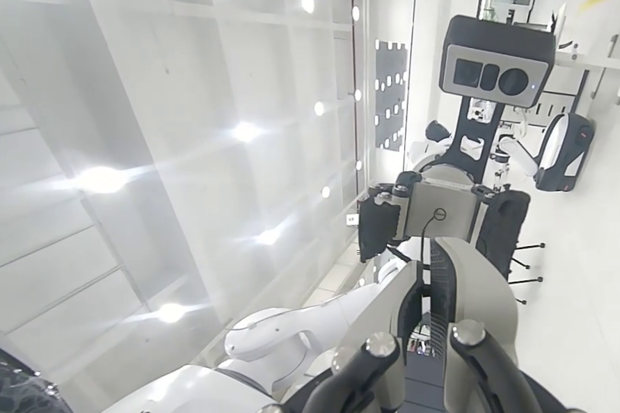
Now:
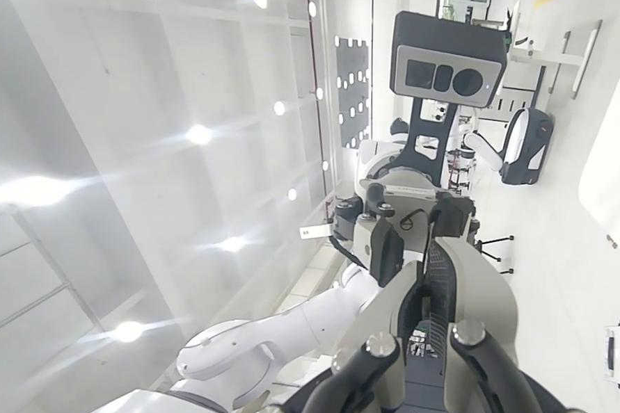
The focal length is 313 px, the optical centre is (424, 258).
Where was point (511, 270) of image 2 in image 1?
[540, 278]
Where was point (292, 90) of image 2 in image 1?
[332, 92]
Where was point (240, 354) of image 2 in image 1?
[281, 340]
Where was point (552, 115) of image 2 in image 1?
[594, 121]
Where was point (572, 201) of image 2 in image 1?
[609, 210]
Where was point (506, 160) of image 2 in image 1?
[541, 165]
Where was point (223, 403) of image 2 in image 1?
[265, 385]
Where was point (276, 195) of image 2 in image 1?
[311, 191]
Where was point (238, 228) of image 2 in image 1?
[274, 222]
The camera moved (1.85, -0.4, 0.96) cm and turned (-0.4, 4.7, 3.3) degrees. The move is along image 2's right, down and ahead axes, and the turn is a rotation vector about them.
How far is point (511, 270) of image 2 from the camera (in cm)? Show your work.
Same point in image 1: (540, 278)
Lens distortion: small
Without the rotation = (540, 278) rotated by (0.4, -4.7, -3.3) degrees = (512, 270)
Parallax in x = 512 - 511 = 1 px, too small to triangulate
Depth by eye ≈ 358.2 cm
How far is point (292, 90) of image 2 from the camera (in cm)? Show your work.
Same point in image 1: (332, 92)
Lens distortion: small
Without the rotation = (332, 92) rotated by (0.4, -4.7, -3.3) degrees = (293, 91)
Parallax in x = 293 - 292 = 1 px, too small to triangulate
Depth by eye ≈ 666.9 cm
